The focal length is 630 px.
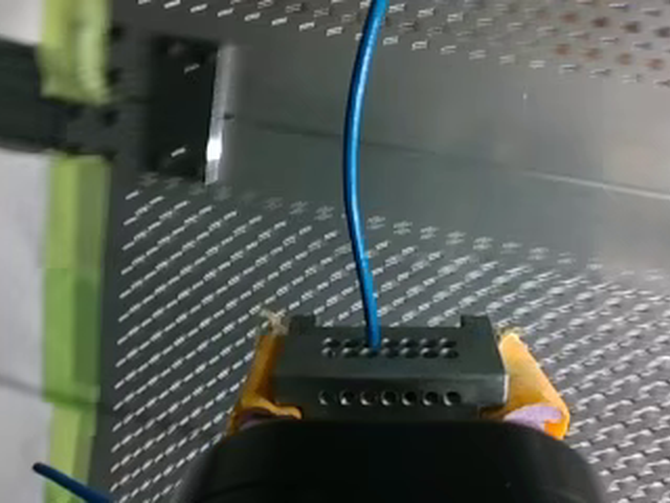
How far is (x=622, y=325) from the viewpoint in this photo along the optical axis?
1.437 ft

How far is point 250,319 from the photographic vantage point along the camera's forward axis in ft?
1.652

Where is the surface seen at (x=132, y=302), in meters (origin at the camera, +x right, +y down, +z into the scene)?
(-0.163, 0.042, 0.524)

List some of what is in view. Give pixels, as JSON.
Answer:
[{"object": "black connector", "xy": [392, 367]}]

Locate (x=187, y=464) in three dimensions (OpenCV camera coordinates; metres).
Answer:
(-0.126, 0.182, 0.548)

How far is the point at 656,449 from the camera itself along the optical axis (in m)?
0.453

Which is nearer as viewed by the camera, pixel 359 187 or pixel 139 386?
pixel 359 187

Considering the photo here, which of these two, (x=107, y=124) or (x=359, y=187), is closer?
(x=359, y=187)

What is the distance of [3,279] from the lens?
0.546 meters

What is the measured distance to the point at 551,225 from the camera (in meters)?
0.434

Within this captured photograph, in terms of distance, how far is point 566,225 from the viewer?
43.1 centimetres

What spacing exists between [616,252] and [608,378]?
3.74 inches

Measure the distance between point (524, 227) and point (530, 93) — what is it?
0.299 ft

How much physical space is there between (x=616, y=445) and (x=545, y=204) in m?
0.192

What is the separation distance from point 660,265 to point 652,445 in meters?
0.139

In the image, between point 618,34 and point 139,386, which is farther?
point 139,386

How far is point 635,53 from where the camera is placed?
1.303 feet

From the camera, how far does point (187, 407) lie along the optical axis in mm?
535
